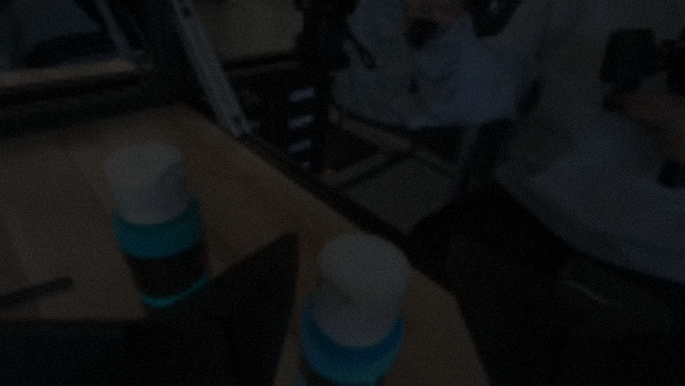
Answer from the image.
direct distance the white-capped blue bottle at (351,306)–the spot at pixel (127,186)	0.092 meters
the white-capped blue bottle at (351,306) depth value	0.093 meters
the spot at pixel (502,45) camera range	0.583 meters
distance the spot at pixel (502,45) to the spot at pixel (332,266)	0.620 meters
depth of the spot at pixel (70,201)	0.250 meters
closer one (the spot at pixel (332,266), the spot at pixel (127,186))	the spot at pixel (332,266)
